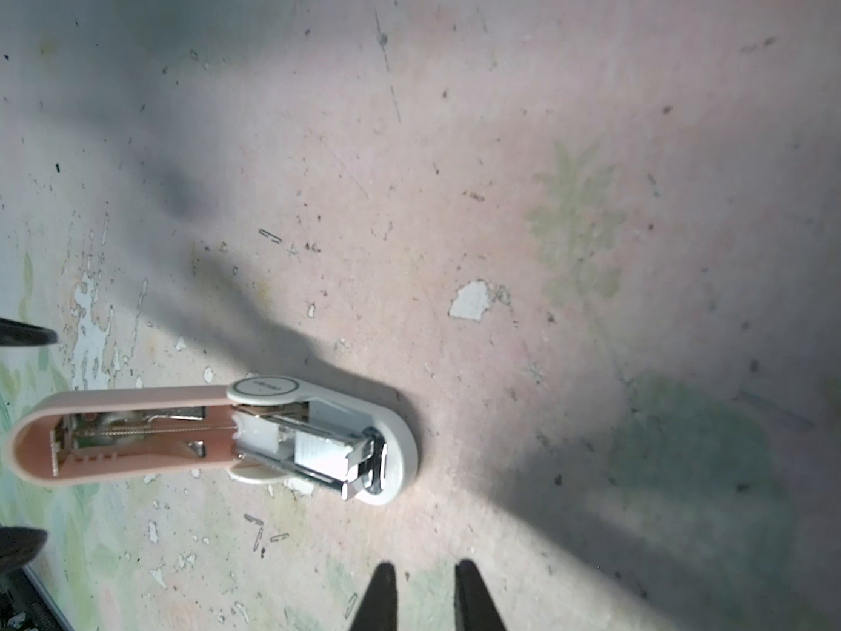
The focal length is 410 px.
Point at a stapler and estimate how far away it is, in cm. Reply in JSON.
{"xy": [271, 429], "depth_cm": 12.7}
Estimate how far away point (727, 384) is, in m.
0.083
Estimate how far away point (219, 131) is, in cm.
15.6
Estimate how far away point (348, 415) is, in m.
0.126
